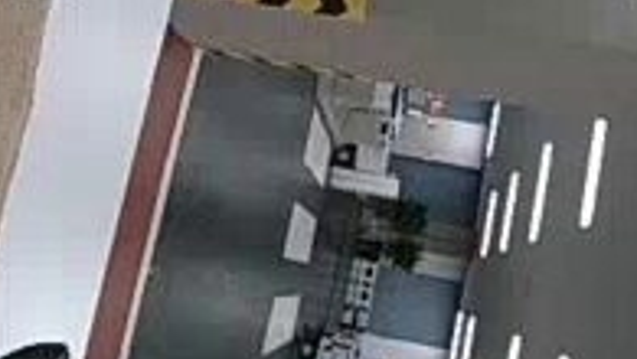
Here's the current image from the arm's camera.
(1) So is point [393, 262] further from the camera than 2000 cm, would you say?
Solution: no
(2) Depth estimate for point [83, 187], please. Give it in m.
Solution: Close to 0.554 m.
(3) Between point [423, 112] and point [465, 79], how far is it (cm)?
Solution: Roughly 1082.0 cm.
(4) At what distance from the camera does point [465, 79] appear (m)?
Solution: That's 2.710 m.
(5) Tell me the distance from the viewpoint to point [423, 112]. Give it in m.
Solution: Roughly 13.398 m.
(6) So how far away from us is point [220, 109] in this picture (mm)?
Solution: It's about 3805 mm away.
